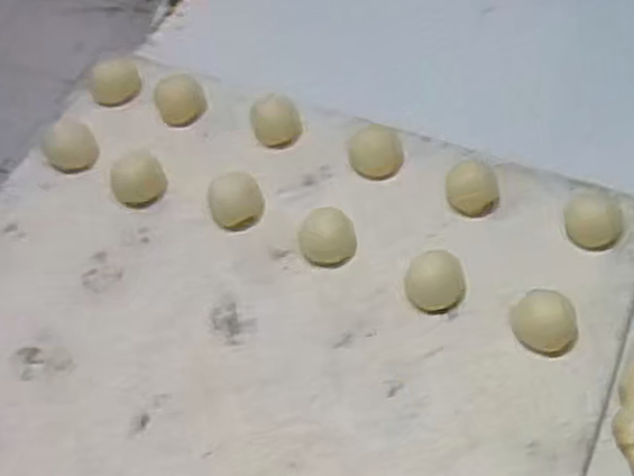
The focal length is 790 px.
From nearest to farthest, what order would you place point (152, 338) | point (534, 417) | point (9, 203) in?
point (534, 417) < point (152, 338) < point (9, 203)

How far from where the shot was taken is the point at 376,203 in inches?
28.55

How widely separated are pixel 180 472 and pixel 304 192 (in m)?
0.283

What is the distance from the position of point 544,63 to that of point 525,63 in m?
0.021

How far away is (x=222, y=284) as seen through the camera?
27.60 inches

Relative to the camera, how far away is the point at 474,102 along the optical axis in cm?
86.5

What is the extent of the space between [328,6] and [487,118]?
228 mm

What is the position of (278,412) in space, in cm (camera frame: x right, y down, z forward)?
(-2.9, 13.8, 62.1)

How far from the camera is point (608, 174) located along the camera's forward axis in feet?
2.588

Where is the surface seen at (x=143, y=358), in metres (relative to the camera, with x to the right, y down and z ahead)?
(-0.142, 0.101, 0.665)

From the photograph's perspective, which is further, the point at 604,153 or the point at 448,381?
the point at 604,153

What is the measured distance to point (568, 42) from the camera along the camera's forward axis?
869mm

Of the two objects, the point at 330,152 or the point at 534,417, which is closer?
the point at 534,417

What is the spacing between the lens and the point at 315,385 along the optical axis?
632 millimetres

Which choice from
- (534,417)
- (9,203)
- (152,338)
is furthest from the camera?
(9,203)

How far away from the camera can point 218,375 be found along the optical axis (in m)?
0.647

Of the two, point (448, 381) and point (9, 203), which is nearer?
point (448, 381)

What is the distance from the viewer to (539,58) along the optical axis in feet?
2.855

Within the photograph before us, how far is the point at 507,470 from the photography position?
56.8cm

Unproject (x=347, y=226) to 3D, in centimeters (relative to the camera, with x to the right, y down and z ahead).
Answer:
(2.8, -1.0, 70.9)

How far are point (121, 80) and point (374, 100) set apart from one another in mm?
263

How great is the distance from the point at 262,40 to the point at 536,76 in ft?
0.993

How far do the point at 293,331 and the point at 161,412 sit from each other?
124 mm
